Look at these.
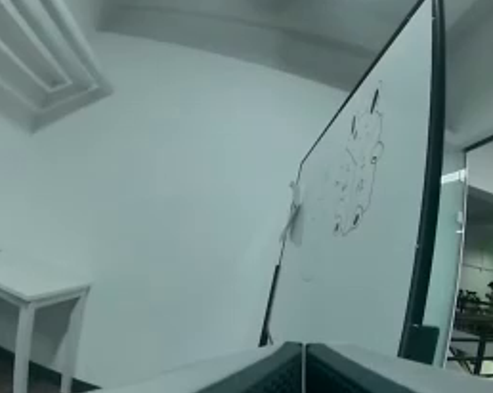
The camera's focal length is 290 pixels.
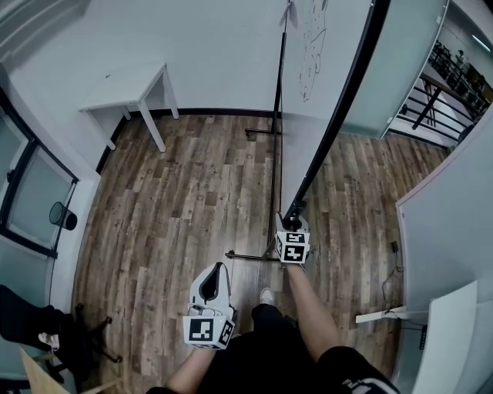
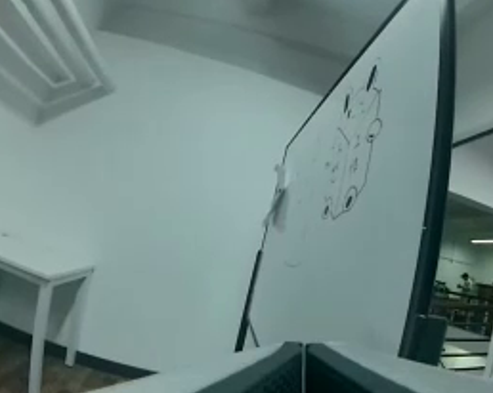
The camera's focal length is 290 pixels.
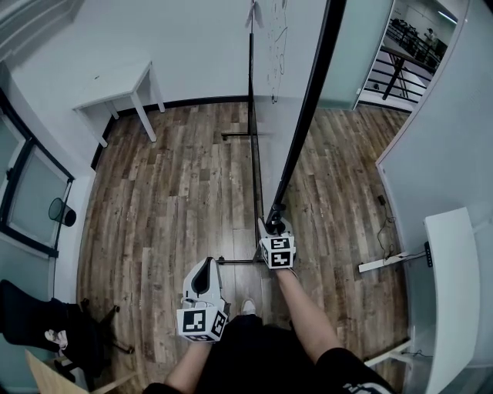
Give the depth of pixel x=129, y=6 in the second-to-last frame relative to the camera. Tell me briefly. Around 237 cm.
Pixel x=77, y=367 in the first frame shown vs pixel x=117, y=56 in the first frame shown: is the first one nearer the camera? Yep.
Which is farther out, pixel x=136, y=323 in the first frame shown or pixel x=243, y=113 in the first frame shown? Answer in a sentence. The more distant is pixel x=243, y=113 in the first frame shown.
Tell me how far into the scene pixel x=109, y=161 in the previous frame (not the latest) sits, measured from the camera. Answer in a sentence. I'd say 209 cm.
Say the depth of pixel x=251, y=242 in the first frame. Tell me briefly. Maybe 181 cm.
